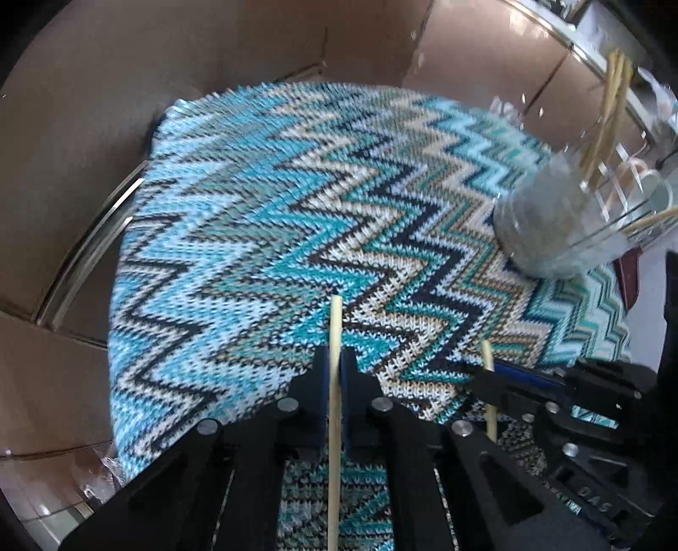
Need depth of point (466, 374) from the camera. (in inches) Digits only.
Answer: 5.6
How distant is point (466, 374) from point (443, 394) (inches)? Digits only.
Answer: 0.8
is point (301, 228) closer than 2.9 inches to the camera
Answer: no
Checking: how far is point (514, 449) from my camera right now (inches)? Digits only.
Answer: 5.0
